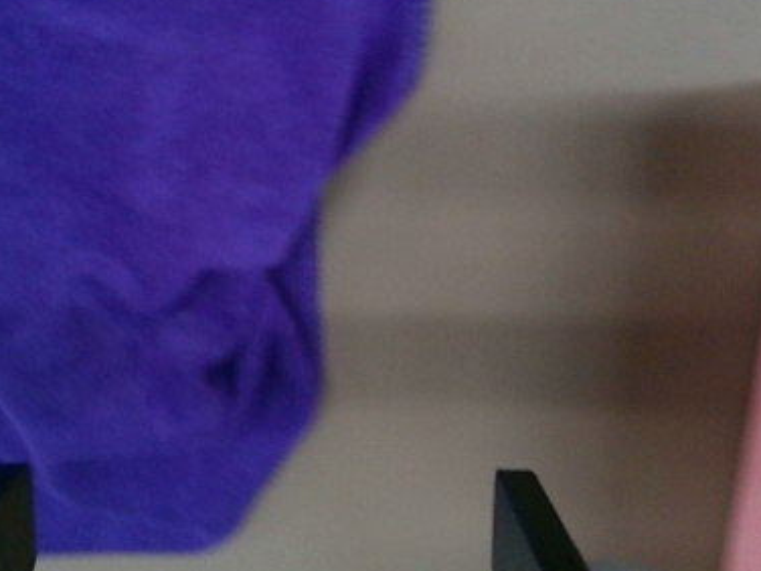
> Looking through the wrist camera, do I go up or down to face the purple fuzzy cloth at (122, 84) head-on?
up
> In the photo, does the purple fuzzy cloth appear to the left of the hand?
yes
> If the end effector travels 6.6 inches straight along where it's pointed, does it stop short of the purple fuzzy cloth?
no
